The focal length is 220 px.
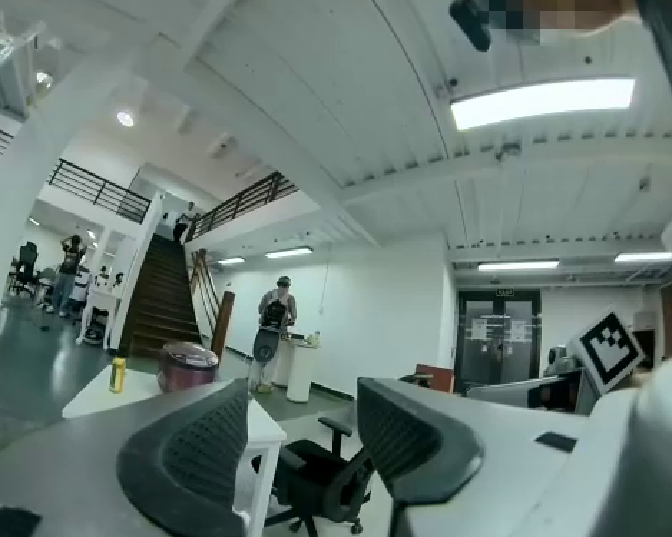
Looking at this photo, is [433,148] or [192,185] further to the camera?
[192,185]

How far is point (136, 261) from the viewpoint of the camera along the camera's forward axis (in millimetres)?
2109

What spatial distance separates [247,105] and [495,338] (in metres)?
5.781

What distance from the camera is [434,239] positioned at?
9.967 ft

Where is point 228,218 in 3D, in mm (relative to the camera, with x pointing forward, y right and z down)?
(4580, -2479, -1206)

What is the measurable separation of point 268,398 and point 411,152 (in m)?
3.106

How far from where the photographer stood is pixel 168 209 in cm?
669.1

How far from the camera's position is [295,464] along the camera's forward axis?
699 millimetres

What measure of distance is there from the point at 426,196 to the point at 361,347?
86.55 inches

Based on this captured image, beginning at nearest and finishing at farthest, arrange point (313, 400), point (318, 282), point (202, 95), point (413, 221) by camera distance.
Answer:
1. point (202, 95)
2. point (313, 400)
3. point (413, 221)
4. point (318, 282)

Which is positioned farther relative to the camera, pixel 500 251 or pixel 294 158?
pixel 500 251

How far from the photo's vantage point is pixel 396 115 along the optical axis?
1.547 meters

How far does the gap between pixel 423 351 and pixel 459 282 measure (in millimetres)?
2366

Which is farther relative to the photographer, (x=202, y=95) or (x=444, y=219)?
(x=444, y=219)

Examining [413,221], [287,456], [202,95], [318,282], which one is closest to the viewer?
[287,456]

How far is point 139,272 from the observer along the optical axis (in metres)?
2.134

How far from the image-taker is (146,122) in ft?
15.152

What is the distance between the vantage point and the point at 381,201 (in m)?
2.648

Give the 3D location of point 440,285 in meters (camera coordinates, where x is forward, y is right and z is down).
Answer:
(2.804, 1.403, 0.220)

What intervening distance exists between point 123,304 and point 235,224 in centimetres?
244.7

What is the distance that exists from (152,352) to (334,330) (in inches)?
110.19

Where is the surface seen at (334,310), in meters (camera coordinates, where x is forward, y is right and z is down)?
(3.551, -0.016, 0.691)

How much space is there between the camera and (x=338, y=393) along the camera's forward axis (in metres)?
2.985
